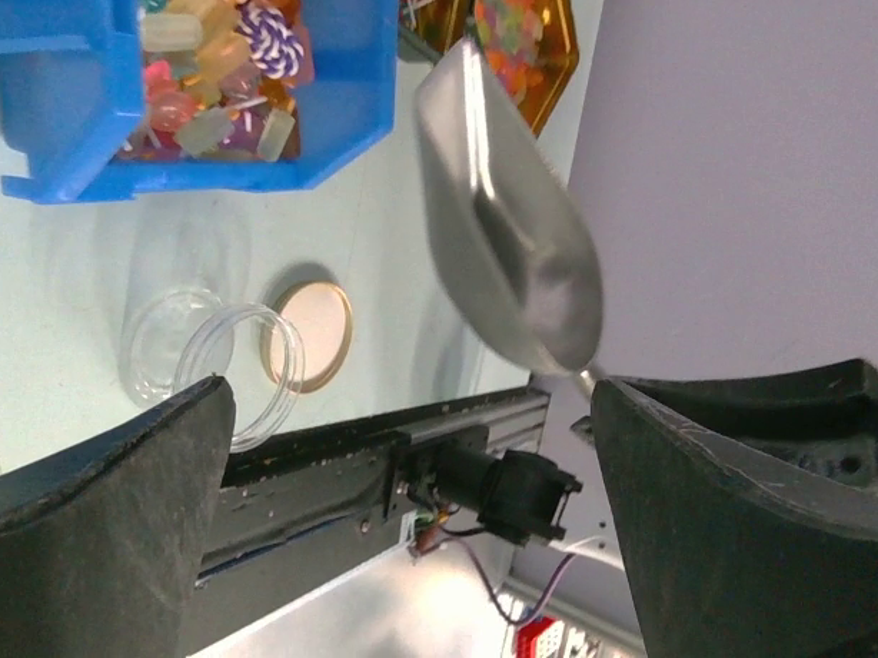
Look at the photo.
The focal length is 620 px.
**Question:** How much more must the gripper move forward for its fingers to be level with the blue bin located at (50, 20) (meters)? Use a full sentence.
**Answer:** The axial distance from the jaws to the blue bin located at (50, 20) is 0.128 meters.

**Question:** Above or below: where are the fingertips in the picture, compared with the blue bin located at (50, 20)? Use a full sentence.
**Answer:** In the picture, the fingertips are below the blue bin located at (50, 20).

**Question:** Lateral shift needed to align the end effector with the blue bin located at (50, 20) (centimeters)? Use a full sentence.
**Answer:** The left/right displacement of the blue bin located at (50, 20) relative to the tool tip is 12.2 centimeters to the left.

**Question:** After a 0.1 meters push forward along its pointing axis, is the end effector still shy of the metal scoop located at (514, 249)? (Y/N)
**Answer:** N

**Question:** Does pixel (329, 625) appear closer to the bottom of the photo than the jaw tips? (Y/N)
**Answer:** Y.

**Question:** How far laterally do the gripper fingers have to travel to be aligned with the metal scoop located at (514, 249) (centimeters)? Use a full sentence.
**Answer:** Measured left/right from the fingertips, the metal scoop located at (514, 249) sits 3.8 centimeters to the right.

